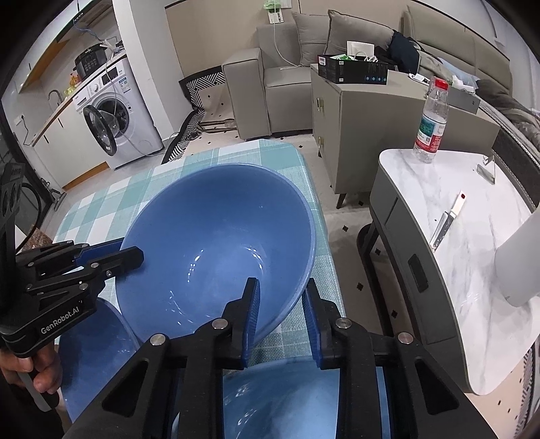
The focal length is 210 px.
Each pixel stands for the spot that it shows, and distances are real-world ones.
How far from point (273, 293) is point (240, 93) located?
1.078 meters

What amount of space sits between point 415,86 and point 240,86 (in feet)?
2.662

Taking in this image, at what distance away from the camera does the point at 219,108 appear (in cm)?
158.1

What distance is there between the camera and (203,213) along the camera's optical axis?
0.672ft

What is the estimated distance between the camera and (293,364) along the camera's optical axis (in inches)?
3.63

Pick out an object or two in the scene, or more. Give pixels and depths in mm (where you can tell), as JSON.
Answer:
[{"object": "white kettle", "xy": [520, 257]}, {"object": "water bottle", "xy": [432, 125]}, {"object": "marble-topped side table", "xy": [473, 236]}, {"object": "large blue bowl", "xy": [219, 220], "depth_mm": 209}, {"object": "knife", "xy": [449, 220], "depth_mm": 311}, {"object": "checked teal tablecloth", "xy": [101, 203]}]

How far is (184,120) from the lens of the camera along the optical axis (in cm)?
139.2

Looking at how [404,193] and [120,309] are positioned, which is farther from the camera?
[404,193]

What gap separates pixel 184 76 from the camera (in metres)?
1.272

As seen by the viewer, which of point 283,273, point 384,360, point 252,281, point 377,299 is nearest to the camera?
point 384,360

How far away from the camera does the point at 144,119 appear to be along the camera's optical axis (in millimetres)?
1076

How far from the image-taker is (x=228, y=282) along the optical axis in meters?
0.195

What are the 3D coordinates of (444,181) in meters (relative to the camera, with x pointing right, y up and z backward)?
(0.406, 0.128, -0.377)

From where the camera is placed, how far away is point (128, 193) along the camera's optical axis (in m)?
0.341

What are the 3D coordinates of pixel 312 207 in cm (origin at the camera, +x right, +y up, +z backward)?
(4.1, 3.2, -25.6)

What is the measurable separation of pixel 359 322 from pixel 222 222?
553 millimetres

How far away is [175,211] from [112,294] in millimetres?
176

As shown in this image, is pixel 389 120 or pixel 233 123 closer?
pixel 389 120
